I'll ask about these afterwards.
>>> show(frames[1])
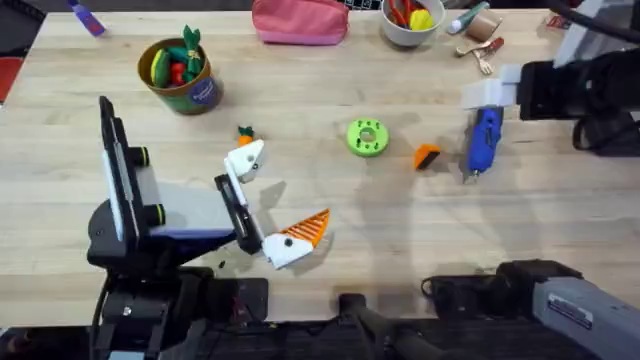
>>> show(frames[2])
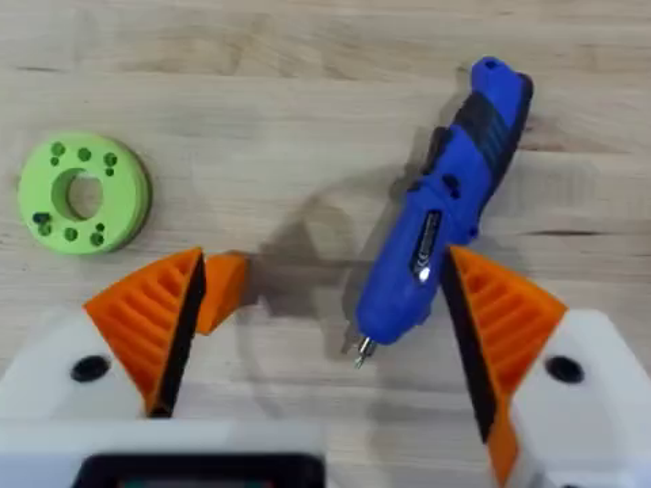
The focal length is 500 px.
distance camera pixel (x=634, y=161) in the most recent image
~14.1 inches
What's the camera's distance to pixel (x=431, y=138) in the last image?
~13.7 inches
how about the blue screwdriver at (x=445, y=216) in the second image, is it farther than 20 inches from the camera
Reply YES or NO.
NO
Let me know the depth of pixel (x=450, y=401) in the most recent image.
~14.5 inches
